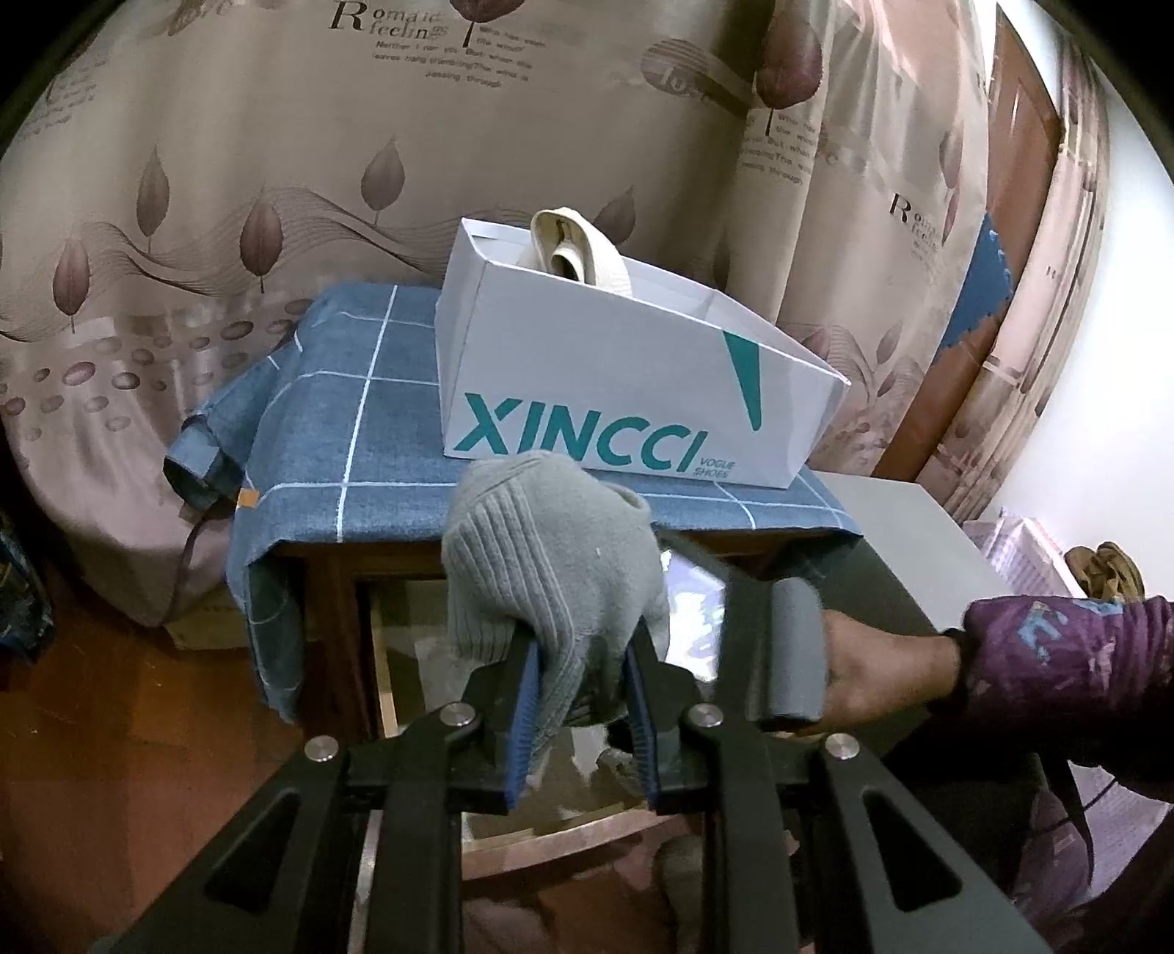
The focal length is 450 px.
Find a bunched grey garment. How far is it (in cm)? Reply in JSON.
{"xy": [551, 566], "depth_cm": 10.9}
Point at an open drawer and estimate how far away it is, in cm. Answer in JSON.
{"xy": [412, 632], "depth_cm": 39.3}
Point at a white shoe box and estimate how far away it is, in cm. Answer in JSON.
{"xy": [610, 368], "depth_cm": 24.0}
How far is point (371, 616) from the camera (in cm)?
32.1
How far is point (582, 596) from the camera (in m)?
0.109
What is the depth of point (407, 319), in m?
0.388
